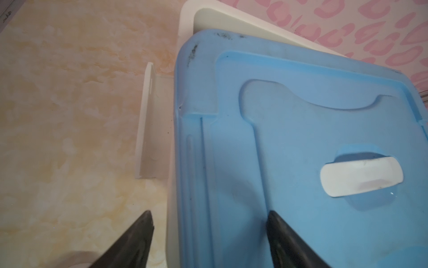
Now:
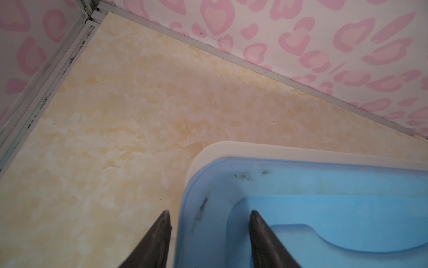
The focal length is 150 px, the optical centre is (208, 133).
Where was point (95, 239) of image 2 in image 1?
[81, 142]
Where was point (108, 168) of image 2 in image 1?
[90, 82]
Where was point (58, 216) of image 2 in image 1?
[39, 119]
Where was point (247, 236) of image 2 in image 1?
moved
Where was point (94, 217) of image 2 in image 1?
[78, 123]
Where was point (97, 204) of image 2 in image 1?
[81, 113]
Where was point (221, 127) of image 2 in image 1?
hidden
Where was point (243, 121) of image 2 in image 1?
hidden
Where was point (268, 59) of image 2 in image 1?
[241, 9]
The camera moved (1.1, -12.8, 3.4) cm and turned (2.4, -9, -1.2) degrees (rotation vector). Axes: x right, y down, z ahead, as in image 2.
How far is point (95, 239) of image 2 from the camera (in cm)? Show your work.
In image 1: (81, 142)
Lens distortion: small, but non-square pixels can throw off triangulation
Depth by eye ≈ 22.2 cm
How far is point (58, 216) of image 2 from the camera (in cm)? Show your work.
In image 1: (39, 119)
Lens distortion: small, but non-square pixels can throw off triangulation
Depth by eye ≈ 22.0 cm
